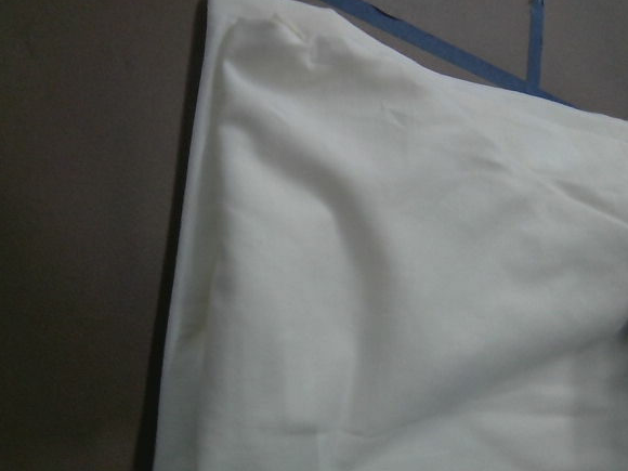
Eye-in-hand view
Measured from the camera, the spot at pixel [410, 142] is 0.23 m away.
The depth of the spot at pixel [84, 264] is 0.17 m.
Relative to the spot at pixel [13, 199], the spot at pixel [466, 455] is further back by 0.05 m.
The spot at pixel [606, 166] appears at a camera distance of 0.28 m.
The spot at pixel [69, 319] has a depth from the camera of 0.17 m.
